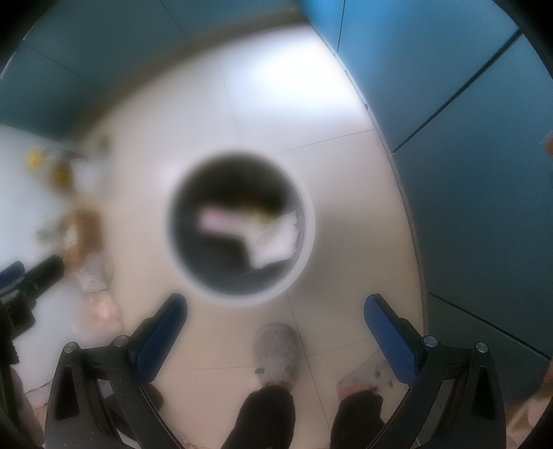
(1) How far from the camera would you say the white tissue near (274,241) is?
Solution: About 37 cm
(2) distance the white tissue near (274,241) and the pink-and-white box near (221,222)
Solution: About 10 cm
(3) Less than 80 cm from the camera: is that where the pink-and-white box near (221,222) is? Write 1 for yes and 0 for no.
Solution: 1
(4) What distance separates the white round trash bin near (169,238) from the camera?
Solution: About 32 cm
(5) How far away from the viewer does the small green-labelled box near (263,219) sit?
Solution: About 40 cm
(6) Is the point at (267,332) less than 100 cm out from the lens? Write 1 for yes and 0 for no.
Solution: 1
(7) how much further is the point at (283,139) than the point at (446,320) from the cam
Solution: About 20 cm
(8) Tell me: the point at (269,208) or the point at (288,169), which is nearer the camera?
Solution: The point at (288,169)
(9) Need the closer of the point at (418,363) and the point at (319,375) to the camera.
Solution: The point at (418,363)
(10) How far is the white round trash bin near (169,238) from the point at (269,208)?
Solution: About 20 cm
